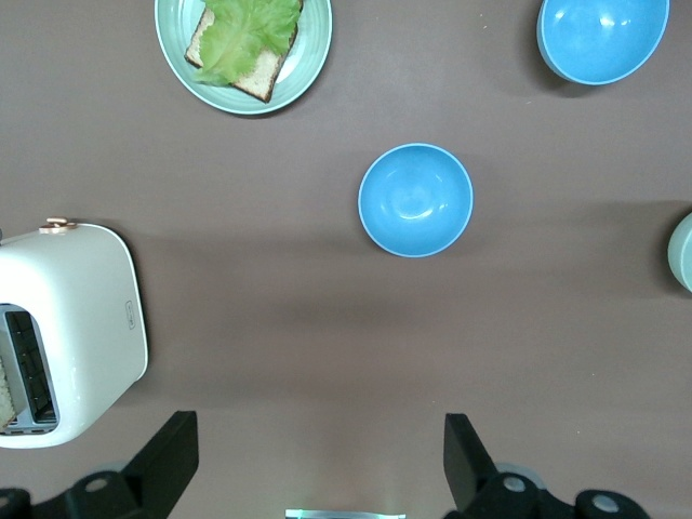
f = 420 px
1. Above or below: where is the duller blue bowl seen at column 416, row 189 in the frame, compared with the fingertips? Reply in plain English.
The duller blue bowl seen at column 416, row 189 appears above the fingertips in the frame.
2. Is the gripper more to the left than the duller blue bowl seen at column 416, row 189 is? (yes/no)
yes
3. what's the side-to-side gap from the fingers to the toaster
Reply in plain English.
Approximately 275 mm to the left.
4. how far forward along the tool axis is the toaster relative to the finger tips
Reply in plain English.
Something like 261 mm.
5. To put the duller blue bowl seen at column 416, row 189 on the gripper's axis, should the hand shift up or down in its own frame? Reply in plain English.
Move up.
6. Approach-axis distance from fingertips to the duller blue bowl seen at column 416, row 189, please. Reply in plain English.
373 mm in the pointing direction.
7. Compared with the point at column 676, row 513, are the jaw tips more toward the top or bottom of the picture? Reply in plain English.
The jaw tips are nearer the top of the picture than the point at column 676, row 513.
